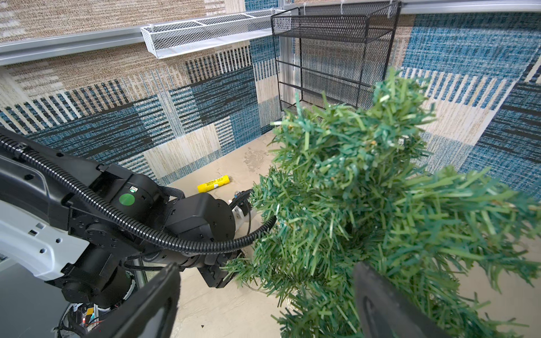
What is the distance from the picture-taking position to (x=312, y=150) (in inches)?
4.34

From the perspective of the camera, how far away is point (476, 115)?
0.448 m

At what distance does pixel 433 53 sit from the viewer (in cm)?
45.9

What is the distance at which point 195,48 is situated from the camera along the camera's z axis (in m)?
0.507

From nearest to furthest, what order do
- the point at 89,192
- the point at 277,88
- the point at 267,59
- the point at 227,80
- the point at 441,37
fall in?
1. the point at 89,192
2. the point at 441,37
3. the point at 227,80
4. the point at 267,59
5. the point at 277,88

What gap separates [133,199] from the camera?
0.224 m

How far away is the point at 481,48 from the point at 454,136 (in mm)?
190

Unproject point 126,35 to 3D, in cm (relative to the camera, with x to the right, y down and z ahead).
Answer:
(-34.3, -29.8, 46.0)

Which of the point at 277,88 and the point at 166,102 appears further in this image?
the point at 277,88

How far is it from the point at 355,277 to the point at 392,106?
9.0cm

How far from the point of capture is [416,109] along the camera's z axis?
0.363ft

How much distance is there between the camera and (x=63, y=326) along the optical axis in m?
0.356

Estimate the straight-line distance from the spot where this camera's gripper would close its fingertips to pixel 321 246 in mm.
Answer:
68

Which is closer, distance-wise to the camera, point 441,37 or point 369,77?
point 441,37

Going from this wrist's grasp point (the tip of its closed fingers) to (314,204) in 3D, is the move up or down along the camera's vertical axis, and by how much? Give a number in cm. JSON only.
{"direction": "up", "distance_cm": 2.3}

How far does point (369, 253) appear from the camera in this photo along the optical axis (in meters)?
0.147

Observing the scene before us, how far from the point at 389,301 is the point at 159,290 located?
0.293ft

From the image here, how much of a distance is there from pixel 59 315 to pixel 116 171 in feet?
1.219

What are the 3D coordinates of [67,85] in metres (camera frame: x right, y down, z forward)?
(-0.474, -0.181, 0.449)

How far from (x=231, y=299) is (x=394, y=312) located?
1.243 feet

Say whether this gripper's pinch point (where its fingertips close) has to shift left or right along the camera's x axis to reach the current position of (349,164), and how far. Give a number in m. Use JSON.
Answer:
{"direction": "right", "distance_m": 0.046}

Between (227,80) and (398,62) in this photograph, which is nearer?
(398,62)

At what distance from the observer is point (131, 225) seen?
0.189 metres

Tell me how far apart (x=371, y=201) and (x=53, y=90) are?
67.3cm

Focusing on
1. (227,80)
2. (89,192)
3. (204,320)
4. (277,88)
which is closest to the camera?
(89,192)

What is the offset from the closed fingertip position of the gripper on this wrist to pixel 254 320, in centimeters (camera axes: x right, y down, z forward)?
(-2.5, 20.8, 24.9)

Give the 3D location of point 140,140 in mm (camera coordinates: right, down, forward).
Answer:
(-400, -77, 597)
